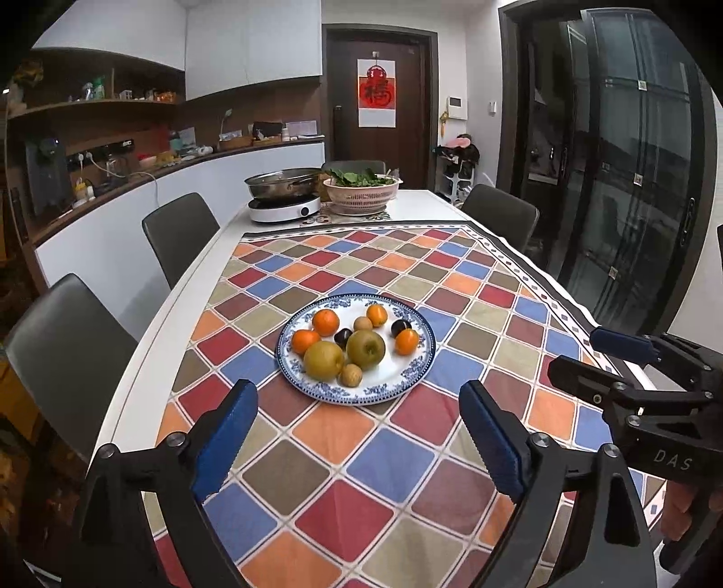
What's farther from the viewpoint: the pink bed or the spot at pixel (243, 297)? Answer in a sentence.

There isn't a pink bed in this view.

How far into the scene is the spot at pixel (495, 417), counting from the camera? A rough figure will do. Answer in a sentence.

I'd say 9cm.

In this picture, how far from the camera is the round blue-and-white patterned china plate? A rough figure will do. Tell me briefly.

Somewhere near 35cm.

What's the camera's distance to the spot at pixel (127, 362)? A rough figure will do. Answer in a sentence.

It's roughly 62cm from the lens.

